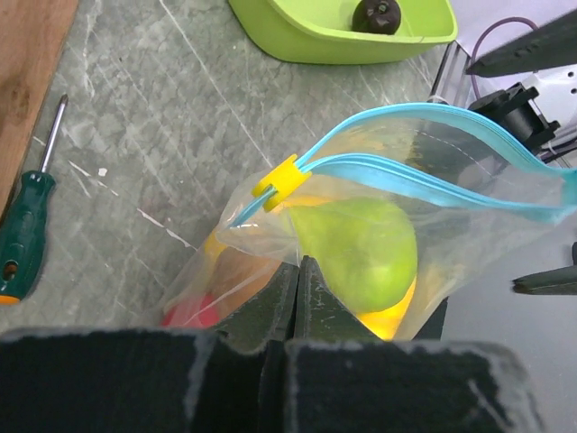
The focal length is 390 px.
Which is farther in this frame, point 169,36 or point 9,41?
point 169,36

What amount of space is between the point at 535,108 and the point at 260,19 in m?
0.316

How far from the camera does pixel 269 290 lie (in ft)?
0.348

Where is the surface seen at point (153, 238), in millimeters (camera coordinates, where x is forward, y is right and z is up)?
(315, -105, -17)

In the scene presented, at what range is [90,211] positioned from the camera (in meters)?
0.298

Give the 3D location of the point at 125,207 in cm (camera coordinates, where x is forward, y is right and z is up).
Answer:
(31.1, -12.5, 0.7)

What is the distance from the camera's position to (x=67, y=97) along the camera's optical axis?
0.312 meters

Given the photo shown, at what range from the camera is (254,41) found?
426 millimetres

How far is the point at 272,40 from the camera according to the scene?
40.9 cm

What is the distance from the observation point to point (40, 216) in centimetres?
26.6

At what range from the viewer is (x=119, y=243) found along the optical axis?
301mm

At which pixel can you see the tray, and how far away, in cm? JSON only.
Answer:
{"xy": [298, 36], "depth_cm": 38.8}

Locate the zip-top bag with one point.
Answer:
(452, 234)

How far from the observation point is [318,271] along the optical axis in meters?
0.125

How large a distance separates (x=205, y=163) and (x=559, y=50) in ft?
0.926

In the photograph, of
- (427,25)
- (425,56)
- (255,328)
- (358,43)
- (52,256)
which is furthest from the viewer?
(425,56)

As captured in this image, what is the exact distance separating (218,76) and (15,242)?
237mm

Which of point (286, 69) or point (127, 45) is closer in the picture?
point (127, 45)

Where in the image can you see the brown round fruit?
[377, 13]
